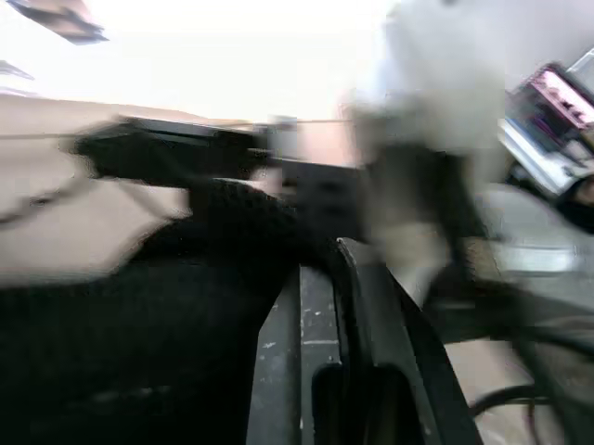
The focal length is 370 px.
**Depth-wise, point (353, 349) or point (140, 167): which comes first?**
Point (353, 349)

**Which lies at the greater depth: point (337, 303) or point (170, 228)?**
Point (170, 228)

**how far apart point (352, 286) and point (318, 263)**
1.0 centimeters

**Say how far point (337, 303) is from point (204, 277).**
3.1 centimeters

